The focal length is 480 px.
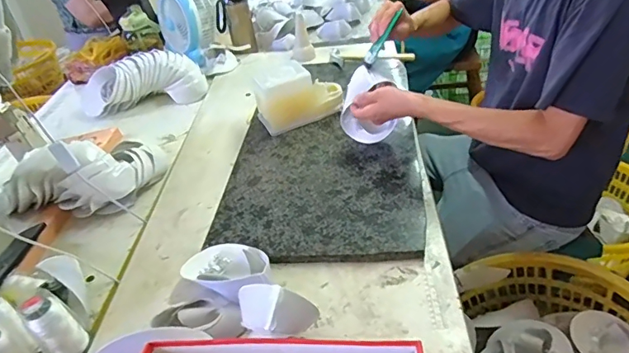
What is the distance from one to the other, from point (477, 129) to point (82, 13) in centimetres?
188.5

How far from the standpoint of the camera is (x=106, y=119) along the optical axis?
1.38 meters

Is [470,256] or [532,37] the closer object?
[532,37]

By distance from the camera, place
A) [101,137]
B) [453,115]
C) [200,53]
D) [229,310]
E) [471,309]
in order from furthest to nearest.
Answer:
1. [200,53]
2. [101,137]
3. [471,309]
4. [453,115]
5. [229,310]

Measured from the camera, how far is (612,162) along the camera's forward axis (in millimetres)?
917

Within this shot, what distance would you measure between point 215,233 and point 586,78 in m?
0.68

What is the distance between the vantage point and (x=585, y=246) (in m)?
1.03

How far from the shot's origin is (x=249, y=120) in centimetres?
118.3

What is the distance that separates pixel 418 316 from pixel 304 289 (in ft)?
0.57

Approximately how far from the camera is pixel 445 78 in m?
2.47

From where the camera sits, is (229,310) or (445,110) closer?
(229,310)

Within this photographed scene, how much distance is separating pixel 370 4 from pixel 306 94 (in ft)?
2.83

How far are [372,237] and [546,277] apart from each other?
411 millimetres

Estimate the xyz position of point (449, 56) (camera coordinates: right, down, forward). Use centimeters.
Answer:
(55.7, -49.5, 197.0)

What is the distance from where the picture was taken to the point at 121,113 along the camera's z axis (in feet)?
4.56

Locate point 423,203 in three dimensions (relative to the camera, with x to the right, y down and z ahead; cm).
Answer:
(19.6, 4.8, 85.6)

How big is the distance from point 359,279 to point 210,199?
371 millimetres

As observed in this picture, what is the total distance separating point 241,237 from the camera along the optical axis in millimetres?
832

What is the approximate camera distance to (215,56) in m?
1.53

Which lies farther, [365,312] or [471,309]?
[471,309]

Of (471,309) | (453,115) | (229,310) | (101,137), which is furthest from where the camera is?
(101,137)

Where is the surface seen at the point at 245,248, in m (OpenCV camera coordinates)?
(-0.114, 0.119, 0.789)

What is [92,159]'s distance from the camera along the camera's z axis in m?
1.00
